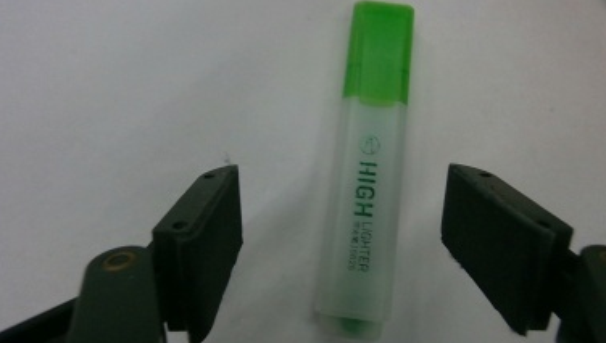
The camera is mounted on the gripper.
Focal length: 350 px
pixel (x=348, y=298) z distance from camera (centimetres) ... 11.7
pixel (x=36, y=206) z distance from camera (centimetres) ... 14.0
pixel (x=350, y=144) z distance from camera (centimetres) ... 12.7
pixel (x=52, y=95) z distance from camera (centimetres) ... 14.7
pixel (x=215, y=61) z distance from camera (centimetres) ... 14.5
pixel (x=352, y=74) z distance from camera (centimetres) ... 12.9
viewer distance to pixel (x=556, y=8) (centimetres) ... 14.1
